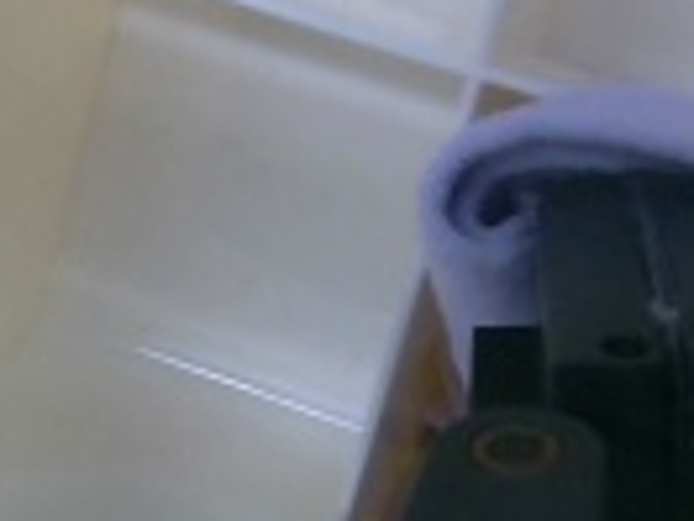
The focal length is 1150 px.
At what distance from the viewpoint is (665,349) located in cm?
7.8

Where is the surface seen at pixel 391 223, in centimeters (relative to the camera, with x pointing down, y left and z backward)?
(-0.5, -0.7, -15.8)

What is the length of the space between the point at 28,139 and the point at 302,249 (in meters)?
0.038

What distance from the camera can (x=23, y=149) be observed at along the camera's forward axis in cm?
15.2

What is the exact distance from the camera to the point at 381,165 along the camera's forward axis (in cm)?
15.7

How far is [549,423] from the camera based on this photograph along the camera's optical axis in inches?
2.85

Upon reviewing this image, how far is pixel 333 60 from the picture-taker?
0.511 ft

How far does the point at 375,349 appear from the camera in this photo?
0.533ft

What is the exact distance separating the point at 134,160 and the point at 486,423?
10.3cm

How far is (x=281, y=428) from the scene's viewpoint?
164 mm

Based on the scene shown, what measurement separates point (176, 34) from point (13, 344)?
0.158 ft

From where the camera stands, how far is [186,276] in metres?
0.168

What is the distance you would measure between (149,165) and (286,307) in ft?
0.090

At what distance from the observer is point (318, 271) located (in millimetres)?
163

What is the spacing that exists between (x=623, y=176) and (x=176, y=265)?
0.082 m

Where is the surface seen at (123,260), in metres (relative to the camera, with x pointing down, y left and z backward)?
(0.000, 0.031, -0.170)

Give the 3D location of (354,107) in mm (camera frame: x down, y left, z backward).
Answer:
(-21, -2, -156)

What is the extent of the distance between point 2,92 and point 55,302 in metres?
0.040
